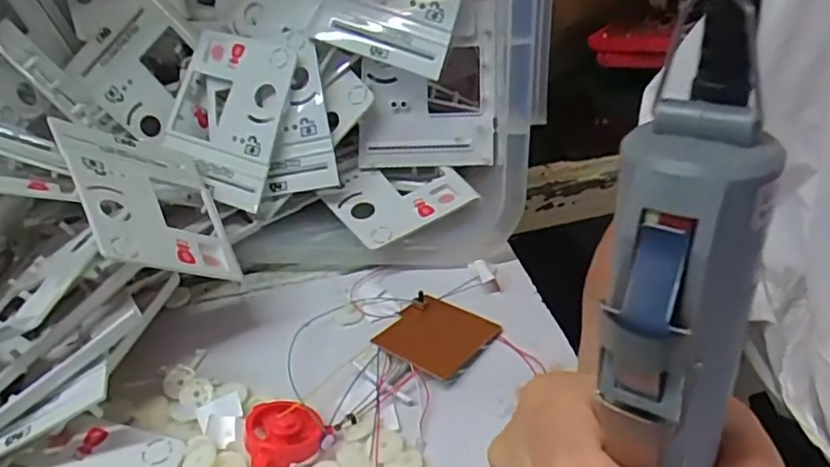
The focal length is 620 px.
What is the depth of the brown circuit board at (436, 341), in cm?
45.6
